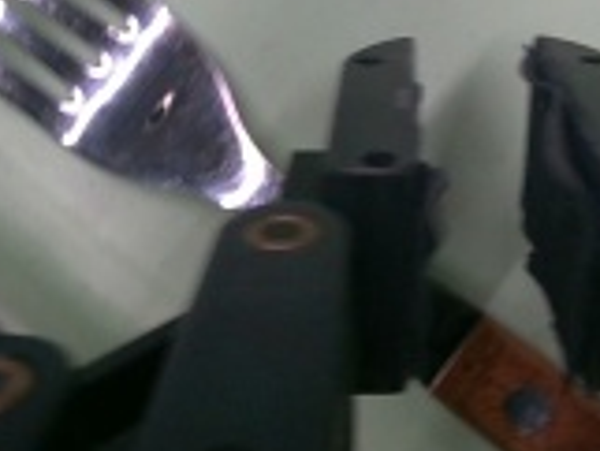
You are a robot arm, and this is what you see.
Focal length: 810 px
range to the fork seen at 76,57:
12 cm
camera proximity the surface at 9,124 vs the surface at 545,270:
the surface at 545,270
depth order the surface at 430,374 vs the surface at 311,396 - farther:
the surface at 430,374
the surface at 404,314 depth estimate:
8 cm
